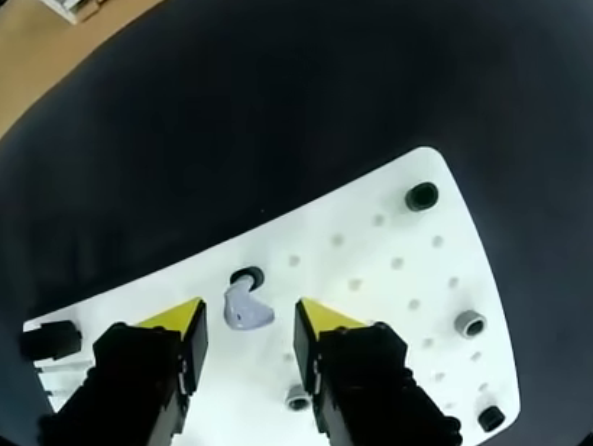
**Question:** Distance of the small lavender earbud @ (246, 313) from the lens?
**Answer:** 101 mm

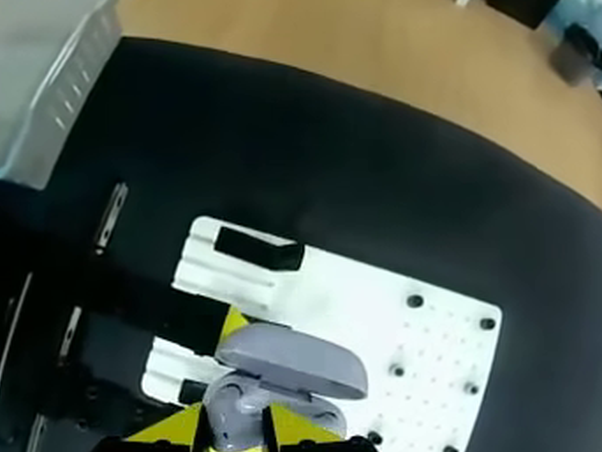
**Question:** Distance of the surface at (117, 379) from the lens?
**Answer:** 267 mm

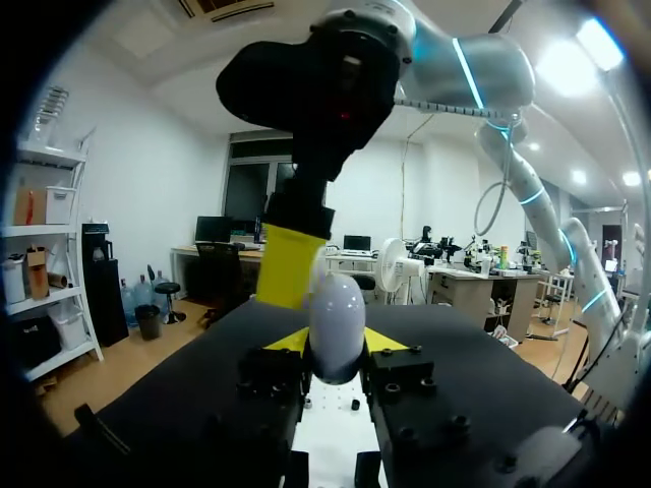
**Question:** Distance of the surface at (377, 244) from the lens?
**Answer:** 2826 mm

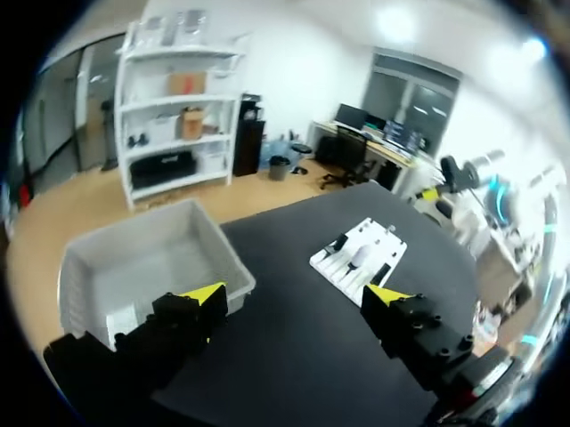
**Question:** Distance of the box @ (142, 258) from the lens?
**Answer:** 281 mm

